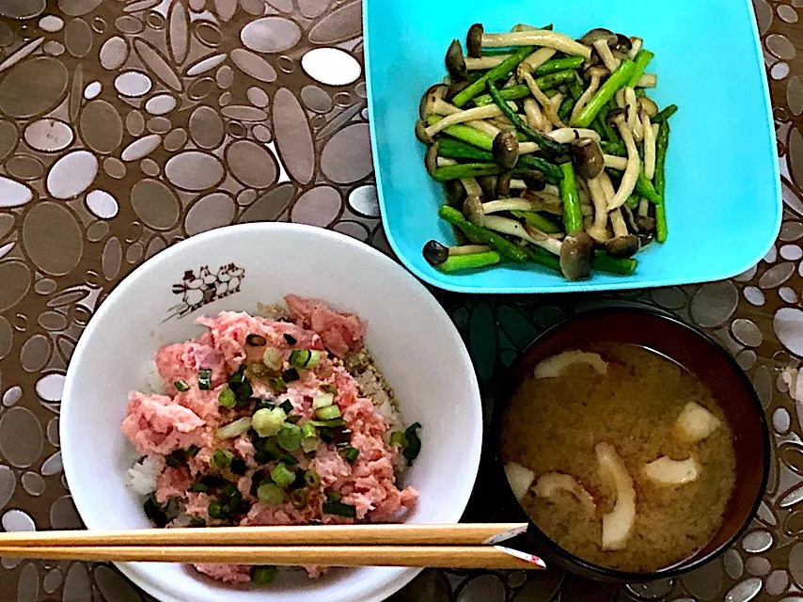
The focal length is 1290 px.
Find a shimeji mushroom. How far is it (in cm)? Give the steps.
Location: (562, 249)
Edge pixels: (482, 216), (591, 261)
Size in pixels = sqrt((591 - 482)**2 + (261 - 216)**2) = 118 px
Actual size ~ 5.0 cm
Depth = focal length * actual size / size in pixels = 1290 * 5.0 / 118 = 54.7 cm
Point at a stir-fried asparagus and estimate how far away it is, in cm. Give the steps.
Location: (547, 151)
Edge pixels: (478, 23), (617, 274)
Size in pixels = sqrt((617 - 478)**2 + (274 - 23)**2) = 287 px
Actual size ~ 12.6 cm
Depth = focal length * actual size / size in pixels = 1290 * 12.6 / 287 = 56.6 cm
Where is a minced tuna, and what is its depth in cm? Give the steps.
Location: (269, 428)
Edge pixels: (131, 439), (416, 425)
Size in pixels = sqrt((416 - 131)**2 + (439 - 425)**2) = 285 px
Actual size ~ 11.0 cm
Depth = focal length * actual size / size in pixels = 1290 * 11.0 / 285 = 49.8 cm
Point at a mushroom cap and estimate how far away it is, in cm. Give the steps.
Location: (576, 256)
Edge pixels: (574, 279), (579, 232)
Size in pixels = sqrt((579 - 574)**2 + (279 - 232)**2) = 47 px
Actual size ~ 2.0 cm
Depth = focal length * actual size / size in pixels = 1290 * 2.0 / 47 = 54.9 cm
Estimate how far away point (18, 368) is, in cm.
54.5
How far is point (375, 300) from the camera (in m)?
0.52
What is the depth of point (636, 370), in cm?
55.7
